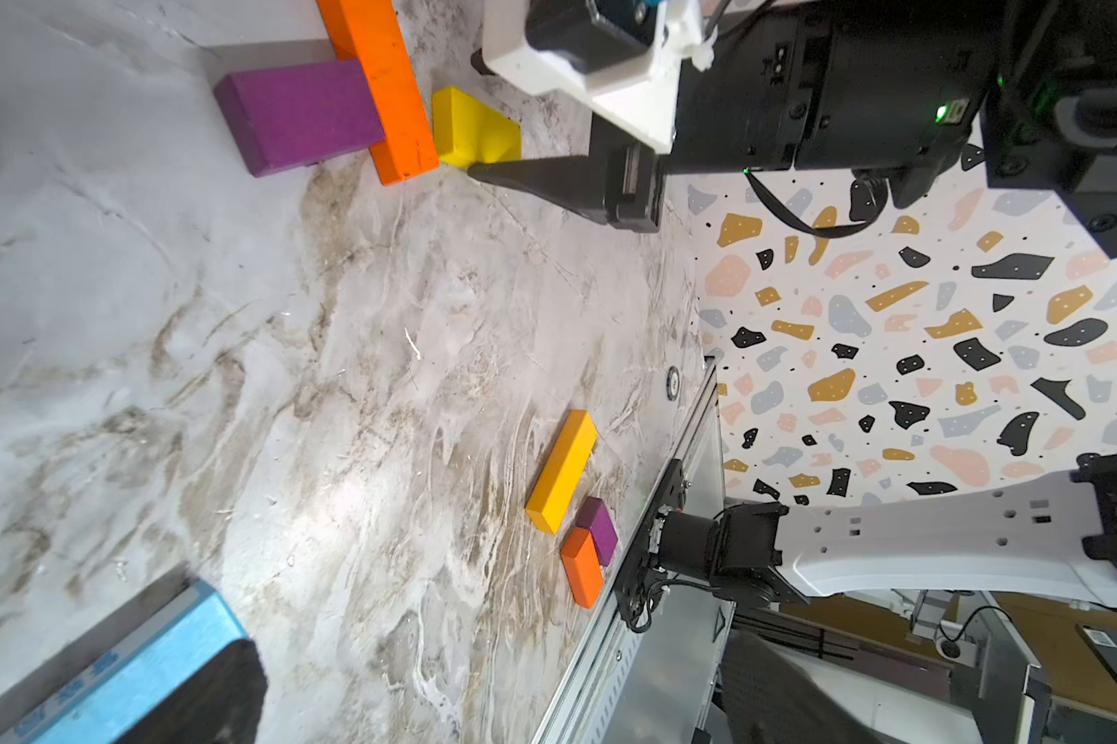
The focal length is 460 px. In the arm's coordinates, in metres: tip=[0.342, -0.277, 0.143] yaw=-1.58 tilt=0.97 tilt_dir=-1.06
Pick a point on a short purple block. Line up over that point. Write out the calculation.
Short purple block: pixel (301, 112)
Spot straight below the gripper: (224, 529)
Gap right in the image ≈ 0.023 m
Gap up in the image ≈ 0.145 m
Image right, in the arm's axes = (cos(yaw), sin(yaw)) = (cos(-1.58), sin(-1.58)) = (-0.009, -1.000)
Image up, in the arm's axes = (-sin(yaw), cos(yaw)) = (1.000, -0.009)
Move = gap right × image right + gap up × image up = 0.023 × (-0.009, -1.000) + 0.145 × (1.000, -0.009) = (0.145, -0.024) m
New position = tip + move = (0.342, -0.277) + (0.145, -0.024) = (0.487, -0.301) m
Length of the move = √(0.145² + (-0.024)²) = 0.147 m
Lined up already (within 0.02 m)? 0.147 ≥ 0.02, so no
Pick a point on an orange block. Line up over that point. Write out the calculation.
Orange block: pixel (576, 553)
Spot straight below the gripper: (224, 529)
Gap right in the image ≈ 0.254 m
Gap up in the image ≈ -0.082 m
Image right, in the arm's axes = (cos(yaw), sin(yaw)) = (cos(-1.58), sin(-1.58)) = (-0.009, -1.000)
Image up, in the arm's axes = (-sin(yaw), cos(yaw)) = (1.000, -0.009)
Move = gap right × image right + gap up × image up = 0.254 × (-0.009, -1.000) + (-0.082) × (1.000, -0.009) = (-0.084, -0.253) m
New position = tip + move = (0.342, -0.277) + (-0.084, -0.253) = (0.258, -0.530) m
Length of the move = √((-0.084)² + (-0.253)²) = 0.267 m
Lined up already (within 0.02 m)? 0.267 ≥ 0.02, so no
